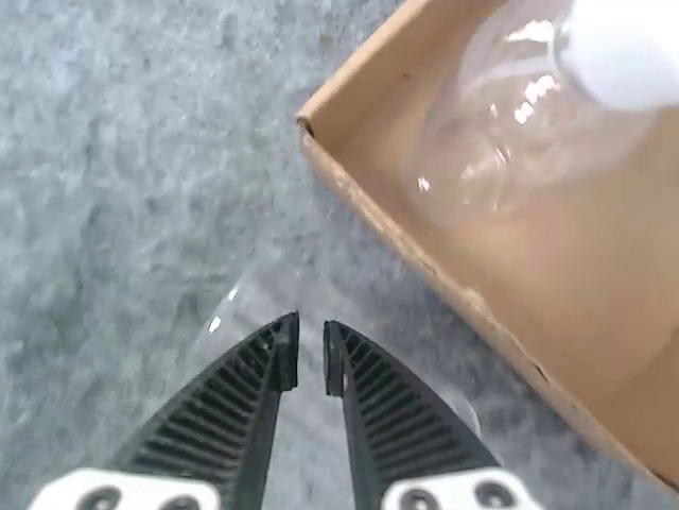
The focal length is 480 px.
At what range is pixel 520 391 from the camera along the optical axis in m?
0.18

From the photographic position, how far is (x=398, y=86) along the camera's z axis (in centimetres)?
19.0

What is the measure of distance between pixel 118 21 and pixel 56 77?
3.3 centimetres

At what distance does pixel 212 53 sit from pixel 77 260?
0.10m

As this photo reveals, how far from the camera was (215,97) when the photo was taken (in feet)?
0.62

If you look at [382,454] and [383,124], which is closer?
[382,454]

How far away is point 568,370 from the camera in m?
0.19

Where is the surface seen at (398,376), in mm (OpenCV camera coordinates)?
(11, 28, 110)

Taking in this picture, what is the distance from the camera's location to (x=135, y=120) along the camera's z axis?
188 mm

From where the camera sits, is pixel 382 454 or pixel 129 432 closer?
pixel 382 454

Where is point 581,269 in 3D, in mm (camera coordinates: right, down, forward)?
(94, 6, 194)

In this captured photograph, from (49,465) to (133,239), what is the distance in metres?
0.09

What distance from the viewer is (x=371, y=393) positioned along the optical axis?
0.10 m

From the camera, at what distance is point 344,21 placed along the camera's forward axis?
0.635 ft

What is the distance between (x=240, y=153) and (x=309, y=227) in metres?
0.04

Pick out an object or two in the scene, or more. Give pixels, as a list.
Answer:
- clear bottle [242,303]

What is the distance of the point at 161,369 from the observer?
17.9 centimetres
